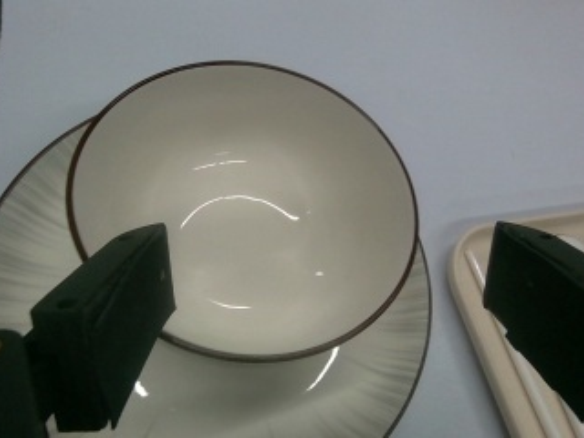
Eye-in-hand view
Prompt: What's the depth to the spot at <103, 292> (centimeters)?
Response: 6.7 centimeters.

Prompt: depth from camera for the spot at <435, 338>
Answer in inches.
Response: Roughly 7.9 inches.

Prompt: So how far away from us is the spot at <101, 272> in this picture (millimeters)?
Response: Somewhere near 72 millimeters.

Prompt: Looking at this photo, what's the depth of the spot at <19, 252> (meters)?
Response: The camera is 0.153 meters from the spot at <19, 252>.

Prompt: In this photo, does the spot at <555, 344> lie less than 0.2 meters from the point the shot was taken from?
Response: Yep

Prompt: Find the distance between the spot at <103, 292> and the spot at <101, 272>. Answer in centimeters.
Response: ~0.6 centimeters

